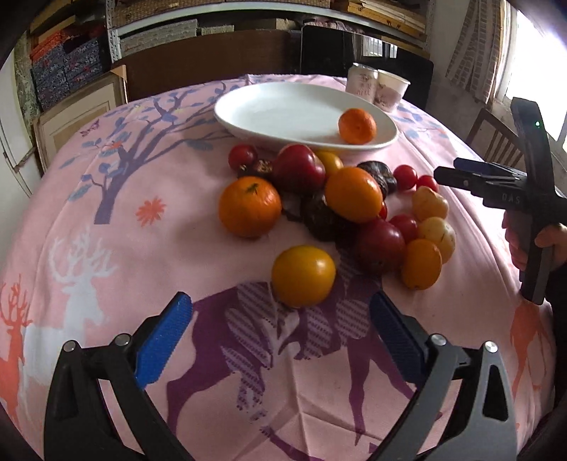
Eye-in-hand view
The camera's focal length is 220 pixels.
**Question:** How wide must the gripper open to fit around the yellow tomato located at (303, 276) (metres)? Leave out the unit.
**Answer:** 0.038

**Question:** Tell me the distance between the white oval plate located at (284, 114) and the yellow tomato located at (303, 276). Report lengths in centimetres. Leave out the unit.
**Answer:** 28.1

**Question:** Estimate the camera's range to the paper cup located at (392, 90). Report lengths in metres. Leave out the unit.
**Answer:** 0.331

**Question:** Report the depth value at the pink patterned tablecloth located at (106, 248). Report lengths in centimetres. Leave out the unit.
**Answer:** 14.9

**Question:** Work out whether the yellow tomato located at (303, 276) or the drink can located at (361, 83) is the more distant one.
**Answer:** drink can

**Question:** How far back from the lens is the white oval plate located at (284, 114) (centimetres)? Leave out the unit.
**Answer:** 30.3

